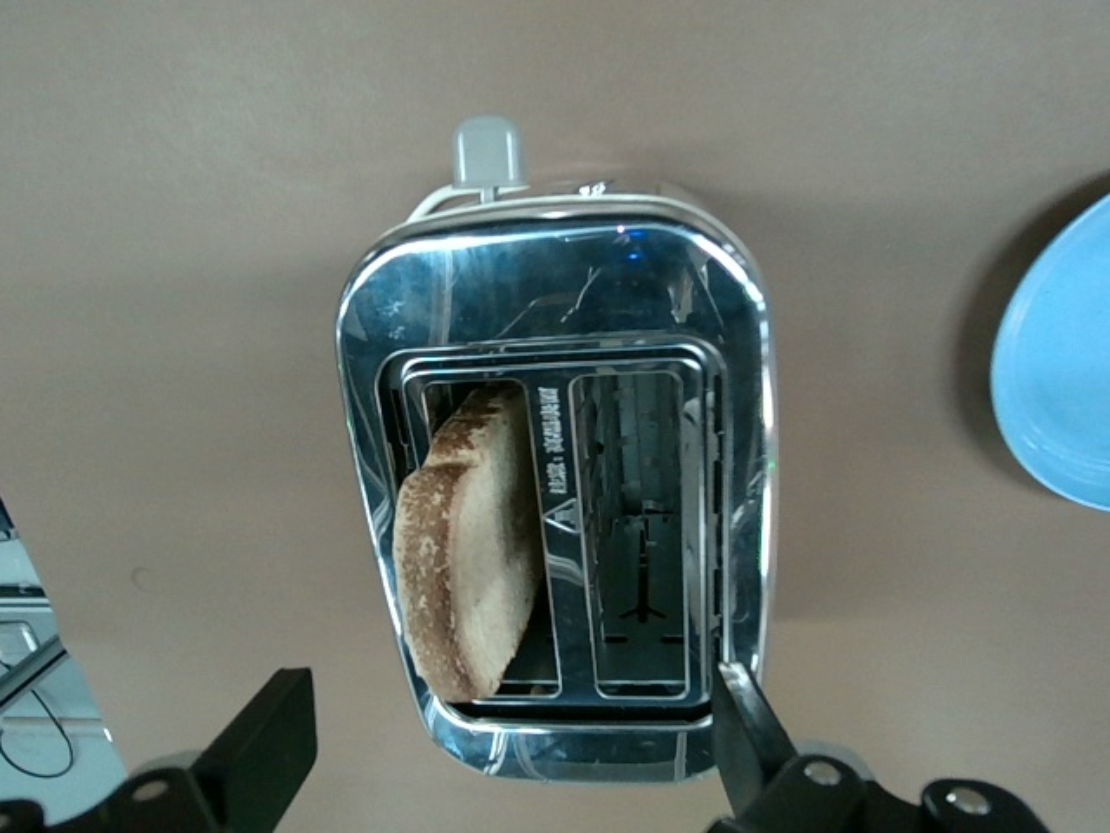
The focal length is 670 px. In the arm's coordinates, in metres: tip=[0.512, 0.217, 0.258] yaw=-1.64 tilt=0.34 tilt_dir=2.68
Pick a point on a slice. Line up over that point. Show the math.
Slice: pixel (469, 550)
Where the gripper would land: (563, 502)
Gap right in the image ≈ -0.029 m
Gap up in the image ≈ -0.004 m
Image right, in the arm's axes = (cos(yaw), sin(yaw)) = (cos(-1.64), sin(-1.64)) = (-0.069, -0.998)
Image up, in the arm's axes = (-sin(yaw), cos(yaw)) = (0.998, -0.069)
Move = gap right × image right + gap up × image up = -0.029 × (-0.069, -0.998) + (-0.004) × (0.998, -0.069) = (-0.002, 0.029) m
New position = tip + move = (0.512, 0.217) + (-0.002, 0.029) = (0.510, 0.246) m
Length of the move = √((-0.002)² + 0.029²) = 0.029 m
Already lined up (within 0.02 m)? 0.029 ≥ 0.02, so no
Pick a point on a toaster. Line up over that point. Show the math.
Toaster: pixel (602, 295)
Where the gripper would land: (563, 502)
Gap right in the image ≈ 0.014 m
Gap up in the image ≈ 0.076 m
Image right, in the arm's axes = (cos(yaw), sin(yaw)) = (cos(-1.64), sin(-1.64)) = (-0.069, -0.998)
Image up, in the arm's axes = (-sin(yaw), cos(yaw)) = (0.998, -0.069)
Move = gap right × image right + gap up × image up = 0.014 × (-0.069, -0.998) + 0.076 × (0.998, -0.069) = (0.075, -0.019) m
New position = tip + move = (0.512, 0.217) + (0.075, -0.019) = (0.587, 0.198) m
Length of the move = √(0.075² + (-0.019)²) = 0.077 m
Already lined up (within 0.02 m)? 0.077 ≥ 0.02, so no
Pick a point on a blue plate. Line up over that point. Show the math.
Blue plate: pixel (1050, 372)
Where the gripper would land: (563, 502)
Gap right in the image ≈ 0.254 m
Gap up in the image ≈ -0.001 m
Image right, in the arm's axes = (cos(yaw), sin(yaw)) = (cos(-1.64), sin(-1.64)) = (-0.069, -0.998)
Image up, in the arm's axes = (-sin(yaw), cos(yaw)) = (0.998, -0.069)
Move = gap right × image right + gap up × image up = 0.254 × (-0.069, -0.998) + (-0.001) × (0.998, -0.069) = (-0.019, -0.253) m
New position = tip + move = (0.512, 0.217) + (-0.019, -0.253) = (0.493, -0.036) m
Length of the move = √((-0.019)² + (-0.253)²) = 0.254 m
Already lined up (within 0.02 m)? 0.254 ≥ 0.02, so no
